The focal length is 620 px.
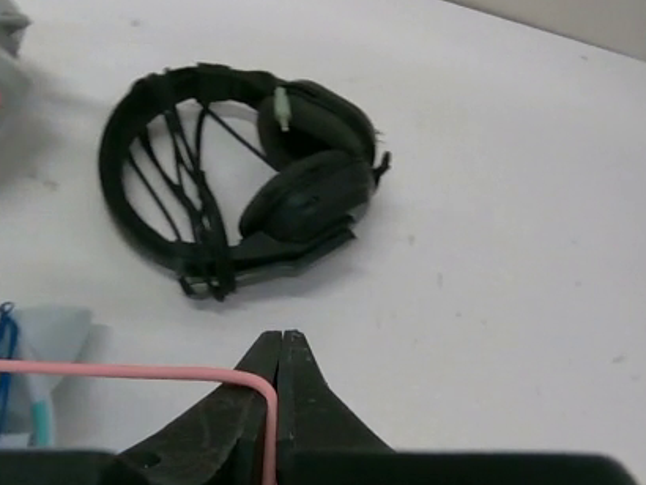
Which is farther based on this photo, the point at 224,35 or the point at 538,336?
the point at 224,35

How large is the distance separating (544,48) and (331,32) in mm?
233

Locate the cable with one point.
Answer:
(25, 364)

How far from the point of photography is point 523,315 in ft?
1.50

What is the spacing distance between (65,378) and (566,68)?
0.55 m

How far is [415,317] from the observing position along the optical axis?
43.0 cm

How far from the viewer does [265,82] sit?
440mm

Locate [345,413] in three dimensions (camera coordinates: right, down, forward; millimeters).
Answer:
(3, 26, 94)

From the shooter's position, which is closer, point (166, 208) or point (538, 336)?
point (166, 208)

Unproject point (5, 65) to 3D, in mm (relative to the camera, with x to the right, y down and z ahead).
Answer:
(-179, -100, 346)

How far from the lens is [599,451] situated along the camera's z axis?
41.9 cm

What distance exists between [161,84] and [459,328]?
265 mm

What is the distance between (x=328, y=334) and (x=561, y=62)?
0.41 m

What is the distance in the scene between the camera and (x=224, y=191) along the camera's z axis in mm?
437

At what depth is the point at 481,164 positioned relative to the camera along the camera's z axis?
0.53 m

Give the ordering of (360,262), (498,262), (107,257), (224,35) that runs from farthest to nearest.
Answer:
1. (224,35)
2. (498,262)
3. (360,262)
4. (107,257)

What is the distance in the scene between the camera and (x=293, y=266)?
38.3cm

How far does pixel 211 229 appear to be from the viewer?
0.37 metres
